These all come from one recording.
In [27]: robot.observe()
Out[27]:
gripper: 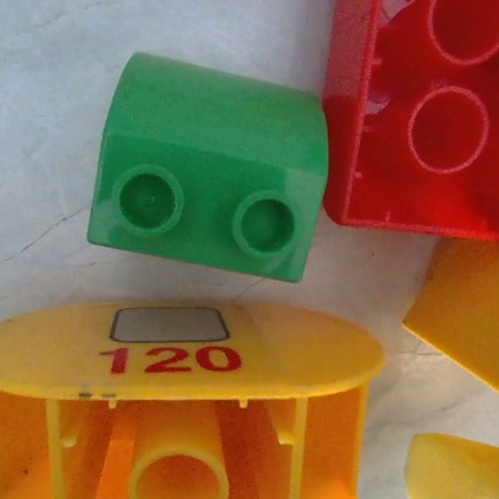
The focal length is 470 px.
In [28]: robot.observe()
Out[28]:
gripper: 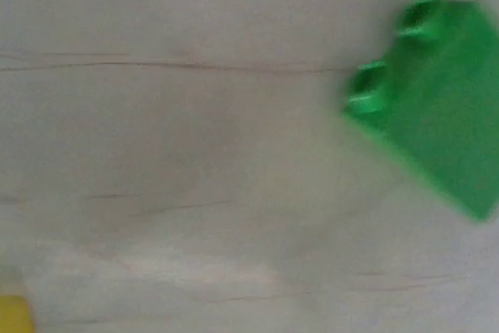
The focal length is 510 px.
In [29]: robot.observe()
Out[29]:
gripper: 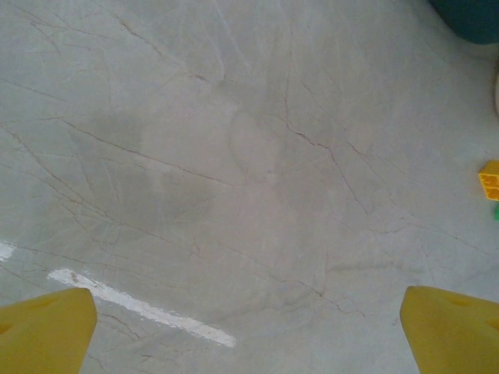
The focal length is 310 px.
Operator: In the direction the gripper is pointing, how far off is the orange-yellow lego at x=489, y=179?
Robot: Ignoring sideways offset, the orange-yellow lego at x=489, y=179 is ahead of the fingertips along the tool axis by 17.4 cm.
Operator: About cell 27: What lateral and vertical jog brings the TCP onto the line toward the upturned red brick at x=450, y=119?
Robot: Pointing the fingers straight at the upturned red brick at x=450, y=119 calls for a shift of 3.7 cm to the right and 6.4 cm up.
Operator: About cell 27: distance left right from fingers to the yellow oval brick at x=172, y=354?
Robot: The TCP must translate sideways to align with the yellow oval brick at x=172, y=354, by 0.6 cm to the left.
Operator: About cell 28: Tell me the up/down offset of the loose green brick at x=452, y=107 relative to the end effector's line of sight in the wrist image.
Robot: In the gripper's frame, the loose green brick at x=452, y=107 sits relative to its pointing line, up or down, at 3.4 cm up.
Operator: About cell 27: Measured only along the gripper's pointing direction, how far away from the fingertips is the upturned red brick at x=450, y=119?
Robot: Ignoring sideways offset, the upturned red brick at x=450, y=119 is ahead of the fingertips along the tool axis by 0.7 cm.
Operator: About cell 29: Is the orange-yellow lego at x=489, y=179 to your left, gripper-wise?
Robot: No
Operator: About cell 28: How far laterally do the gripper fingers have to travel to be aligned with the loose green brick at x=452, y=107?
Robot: The lateral offset of the loose green brick at x=452, y=107 from the gripper fingertips is 3.2 cm to the right.
